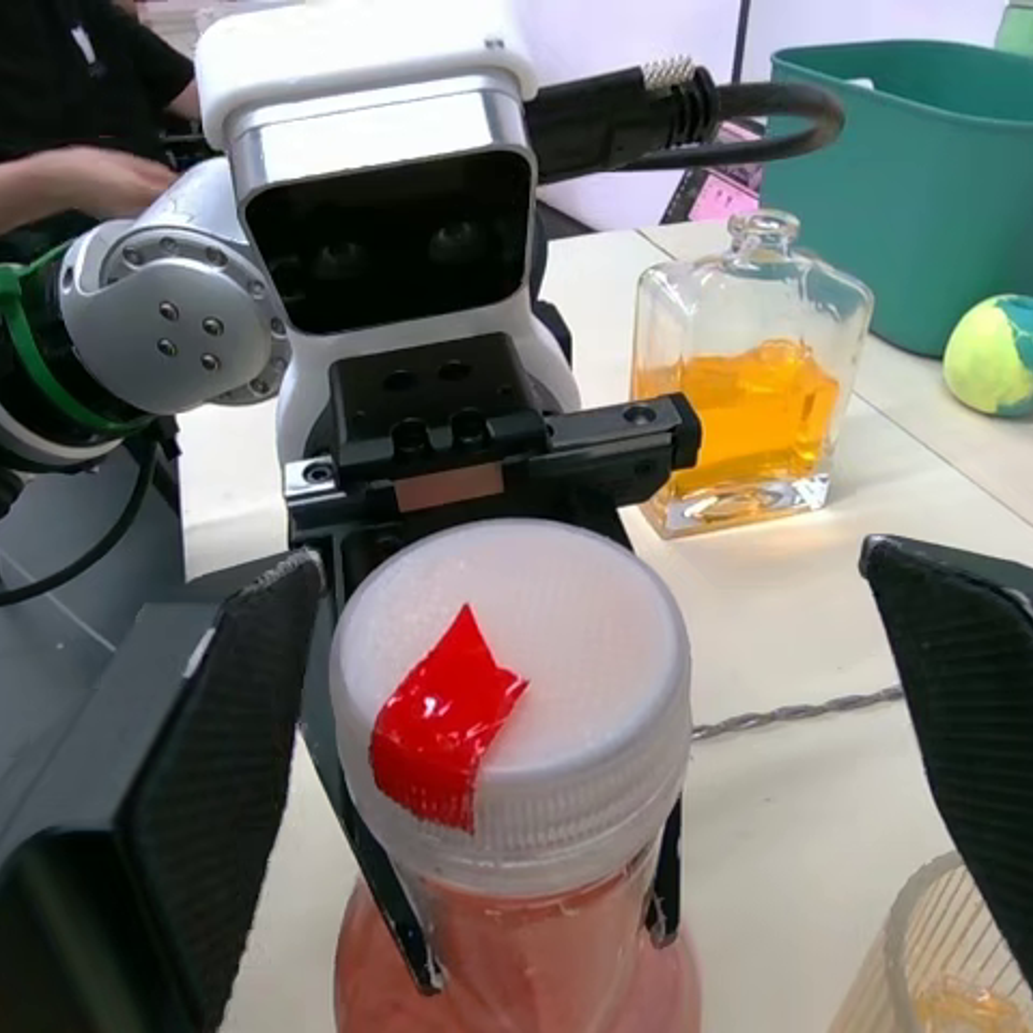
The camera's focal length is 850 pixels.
Could you estimate how far the white cap is from the camera?
Options: 7 inches | 3 inches
3 inches
